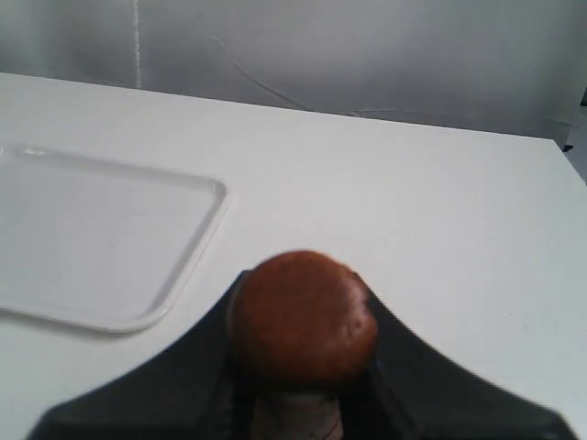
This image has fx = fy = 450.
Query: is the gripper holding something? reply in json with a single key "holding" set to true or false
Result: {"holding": true}
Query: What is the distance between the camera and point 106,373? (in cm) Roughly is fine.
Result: Maybe 28 centimetres.
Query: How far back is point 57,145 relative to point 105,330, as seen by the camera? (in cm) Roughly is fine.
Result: 19 centimetres more distance.
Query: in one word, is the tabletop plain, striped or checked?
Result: plain
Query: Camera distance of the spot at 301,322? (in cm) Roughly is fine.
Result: Estimated at 7 centimetres.
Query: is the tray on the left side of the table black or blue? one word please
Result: white
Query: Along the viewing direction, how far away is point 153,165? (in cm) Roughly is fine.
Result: That's 47 centimetres.
